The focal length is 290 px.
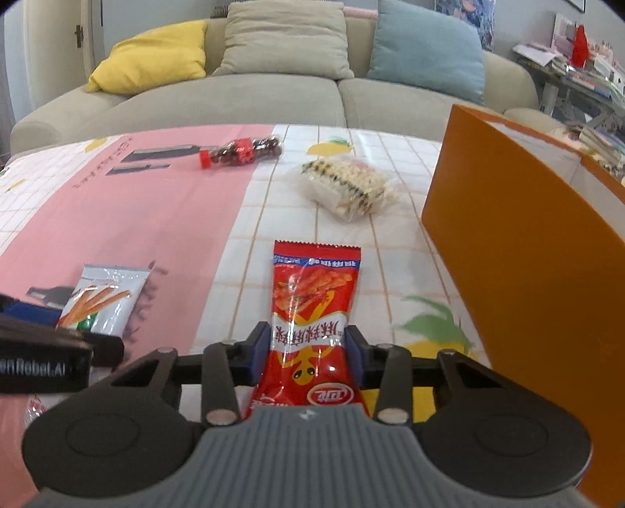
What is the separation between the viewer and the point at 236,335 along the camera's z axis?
0.17 m

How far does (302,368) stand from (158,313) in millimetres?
107

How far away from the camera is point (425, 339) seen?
0.556ft

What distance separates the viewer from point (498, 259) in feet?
0.51

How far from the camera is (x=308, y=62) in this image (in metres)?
0.75

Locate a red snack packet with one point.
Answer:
[312,296]

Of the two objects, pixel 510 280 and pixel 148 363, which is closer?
pixel 148 363

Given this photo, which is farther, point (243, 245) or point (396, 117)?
point (396, 117)

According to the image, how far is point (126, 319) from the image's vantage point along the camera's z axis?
15.7cm

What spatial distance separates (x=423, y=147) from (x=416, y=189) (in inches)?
6.42

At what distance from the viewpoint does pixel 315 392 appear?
0.12 metres

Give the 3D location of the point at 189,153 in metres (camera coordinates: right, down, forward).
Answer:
(-0.159, -0.147, 0.346)

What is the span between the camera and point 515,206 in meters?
0.14

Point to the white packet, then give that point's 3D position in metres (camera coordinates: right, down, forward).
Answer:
(106, 296), at (-0.135, 0.021, 0.159)

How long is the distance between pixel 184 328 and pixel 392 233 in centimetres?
18.0

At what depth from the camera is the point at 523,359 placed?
0.13m

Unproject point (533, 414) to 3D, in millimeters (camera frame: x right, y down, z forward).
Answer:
(52, 35, 46)

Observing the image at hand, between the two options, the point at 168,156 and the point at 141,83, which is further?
the point at 141,83

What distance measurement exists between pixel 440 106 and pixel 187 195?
26.58 inches

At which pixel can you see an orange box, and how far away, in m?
(527, 254), 0.128 m
